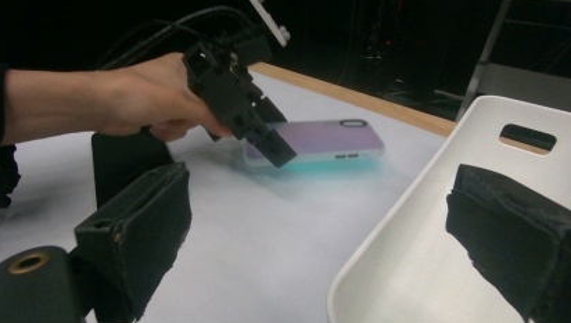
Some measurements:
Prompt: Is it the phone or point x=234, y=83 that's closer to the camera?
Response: Point x=234, y=83

